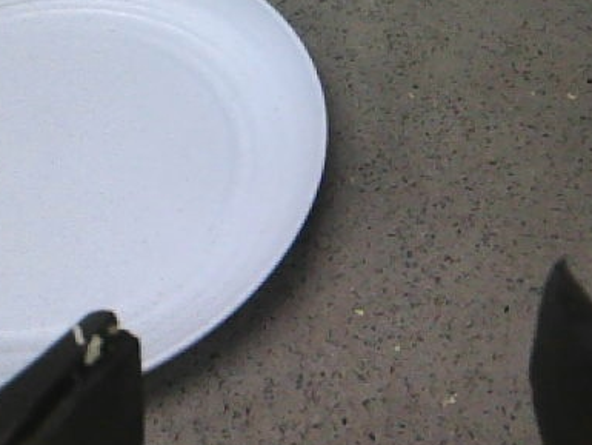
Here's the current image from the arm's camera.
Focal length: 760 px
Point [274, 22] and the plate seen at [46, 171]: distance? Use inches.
4.4 inches or so.
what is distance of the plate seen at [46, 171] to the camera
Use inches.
That's 12.2 inches.
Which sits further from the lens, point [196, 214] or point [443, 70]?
It's point [443, 70].
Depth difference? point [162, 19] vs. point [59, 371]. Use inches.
Point [162, 19] sits 9.9 inches further back.
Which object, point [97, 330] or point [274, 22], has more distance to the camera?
That would be point [274, 22].
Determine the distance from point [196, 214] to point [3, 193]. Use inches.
Close to 3.0 inches.
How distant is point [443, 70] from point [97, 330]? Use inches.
Just about 10.8 inches.
